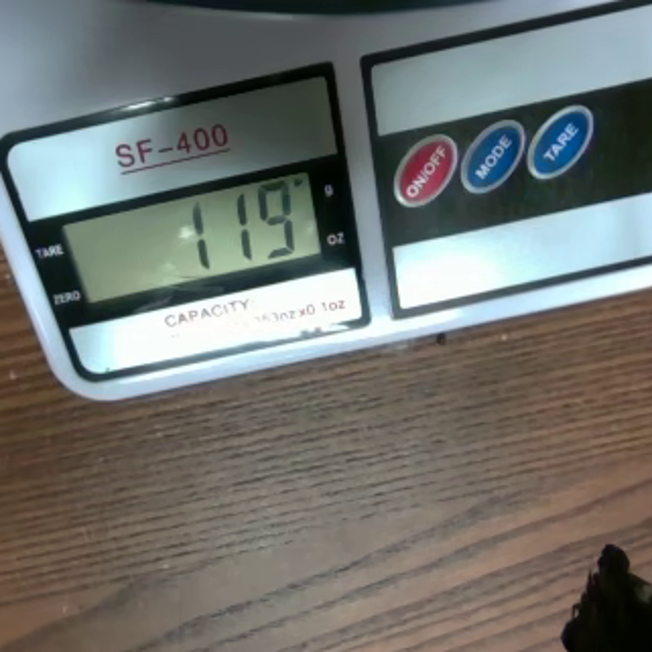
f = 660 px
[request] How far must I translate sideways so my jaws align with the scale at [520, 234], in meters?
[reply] Something like 0.054m right.
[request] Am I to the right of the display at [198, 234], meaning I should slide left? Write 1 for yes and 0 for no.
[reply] 1
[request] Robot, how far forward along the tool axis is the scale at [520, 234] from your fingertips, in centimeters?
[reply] 7.3cm along the approach axis.
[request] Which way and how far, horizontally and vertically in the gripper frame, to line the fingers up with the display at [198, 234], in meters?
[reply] Move the gripper 0.016m left and 0.036m up.
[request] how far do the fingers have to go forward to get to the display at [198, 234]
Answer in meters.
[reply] It's 0.068m.
